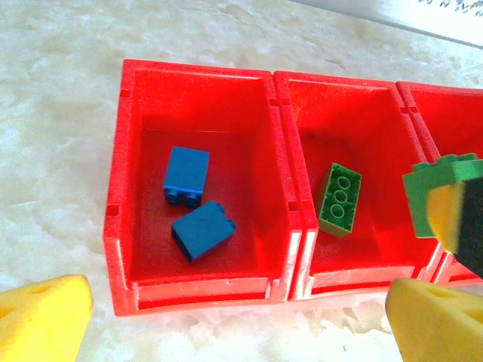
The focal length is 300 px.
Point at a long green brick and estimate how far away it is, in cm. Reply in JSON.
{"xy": [337, 197], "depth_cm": 28.2}
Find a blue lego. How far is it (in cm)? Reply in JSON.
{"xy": [185, 177], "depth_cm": 24.1}
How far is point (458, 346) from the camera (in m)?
0.066
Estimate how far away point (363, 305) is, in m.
0.257
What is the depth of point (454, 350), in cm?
6.7
